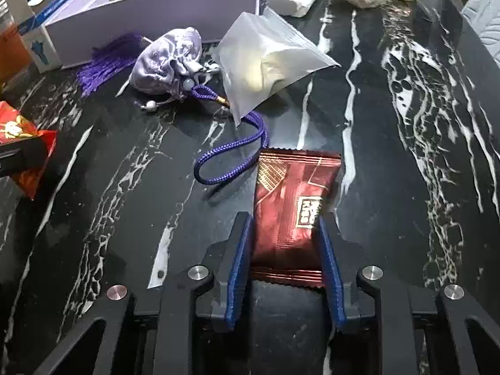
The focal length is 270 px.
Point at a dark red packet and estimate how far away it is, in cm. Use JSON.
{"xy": [291, 205], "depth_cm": 12.3}
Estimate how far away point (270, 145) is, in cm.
16.1
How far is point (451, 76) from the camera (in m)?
0.211
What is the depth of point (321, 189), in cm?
12.6
